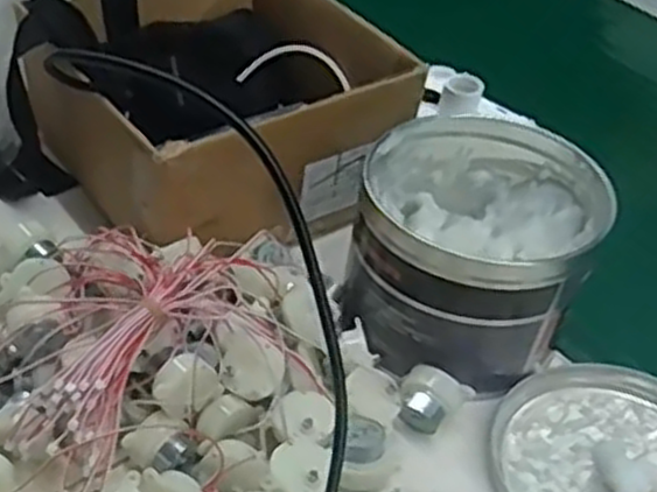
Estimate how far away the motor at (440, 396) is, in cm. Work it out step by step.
Endpoints: (402, 424), (451, 376)
Actual size ≈ 3.7 cm
Size in pixels = √((451 − 402)² + (424 − 376)²) = 69 px
Focal length ≈ 870 px
Depth = focal length × actual size ÷ size in pixels = 870 × 3.7 ÷ 69 = 46.7 cm
